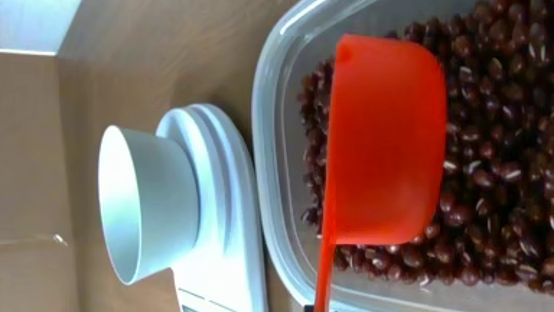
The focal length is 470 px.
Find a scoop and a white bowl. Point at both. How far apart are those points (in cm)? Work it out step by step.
Scoop: pixel (385, 143), depth ≈ 10.5 cm
White bowl: pixel (149, 188), depth ≈ 31.5 cm
Gap across the image ≈ 13.6 cm
Depth gap = 31.5 - 10.5 = 21.0 cm
Straight-line distance = √(gap across the image² + depth gap²) = √(13.6² + 21.0²) = 25.0 cm
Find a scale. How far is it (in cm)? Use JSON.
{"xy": [218, 275], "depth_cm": 36.2}
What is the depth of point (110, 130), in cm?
35.5
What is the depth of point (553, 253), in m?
0.132
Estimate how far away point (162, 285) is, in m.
0.560
